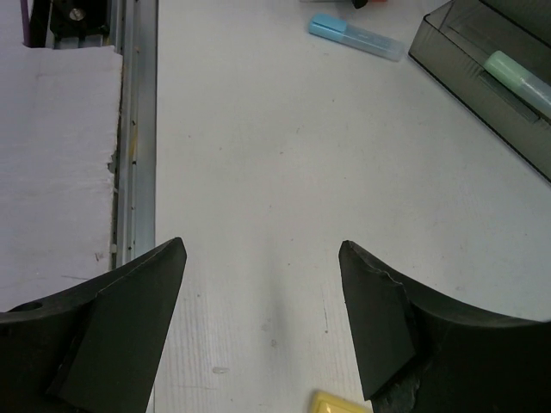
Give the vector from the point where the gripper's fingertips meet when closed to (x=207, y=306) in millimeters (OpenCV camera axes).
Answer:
(-56, 71, 161)

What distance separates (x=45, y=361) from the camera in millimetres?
61

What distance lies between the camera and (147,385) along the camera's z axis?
0.11 metres

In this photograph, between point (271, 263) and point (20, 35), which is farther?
point (20, 35)

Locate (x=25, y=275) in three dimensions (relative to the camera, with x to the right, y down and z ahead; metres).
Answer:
(-0.239, 0.061, 0.318)

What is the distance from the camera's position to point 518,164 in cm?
35.6

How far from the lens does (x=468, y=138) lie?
0.37m

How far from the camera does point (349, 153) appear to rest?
14.23 inches

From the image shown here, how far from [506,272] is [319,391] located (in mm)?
210

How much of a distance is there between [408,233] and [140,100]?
0.34m

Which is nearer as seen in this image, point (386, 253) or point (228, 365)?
point (228, 365)

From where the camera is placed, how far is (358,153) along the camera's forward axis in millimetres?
361

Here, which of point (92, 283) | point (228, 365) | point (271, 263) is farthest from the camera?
point (271, 263)

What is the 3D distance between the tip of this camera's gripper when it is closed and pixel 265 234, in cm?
18.3

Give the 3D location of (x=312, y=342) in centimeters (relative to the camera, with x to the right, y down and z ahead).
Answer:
(3.2, 11.7, 30.0)

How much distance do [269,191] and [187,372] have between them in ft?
0.60

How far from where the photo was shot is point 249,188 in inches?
13.73

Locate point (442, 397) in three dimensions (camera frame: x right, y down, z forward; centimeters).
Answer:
(3.2, 3.6, 6.4)

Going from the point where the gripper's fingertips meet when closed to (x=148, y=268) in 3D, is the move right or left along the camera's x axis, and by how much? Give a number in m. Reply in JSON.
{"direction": "left", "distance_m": 0.035}

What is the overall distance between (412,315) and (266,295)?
0.25 meters

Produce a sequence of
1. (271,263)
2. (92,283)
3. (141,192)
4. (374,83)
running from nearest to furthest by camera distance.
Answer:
(92,283)
(271,263)
(141,192)
(374,83)

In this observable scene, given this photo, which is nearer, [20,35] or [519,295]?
[519,295]

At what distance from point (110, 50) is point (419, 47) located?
1.199ft

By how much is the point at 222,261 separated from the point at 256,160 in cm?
11.2

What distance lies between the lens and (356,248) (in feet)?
0.45

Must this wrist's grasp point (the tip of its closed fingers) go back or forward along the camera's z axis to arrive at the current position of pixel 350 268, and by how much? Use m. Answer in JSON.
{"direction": "back", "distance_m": 0.018}

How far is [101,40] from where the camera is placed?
0.42 m
